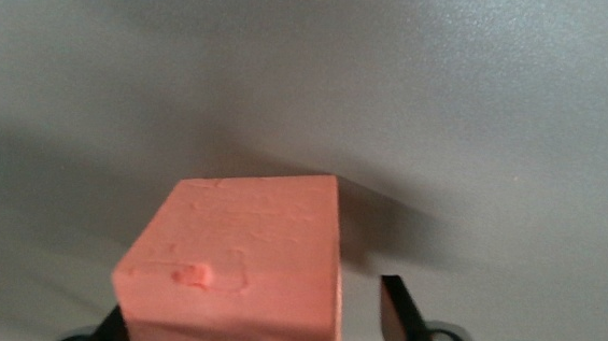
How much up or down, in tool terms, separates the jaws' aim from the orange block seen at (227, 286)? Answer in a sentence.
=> In gripper coordinates, the vertical delta from the gripper's pointing axis to the orange block seen at (227, 286) is 3.0 cm up.
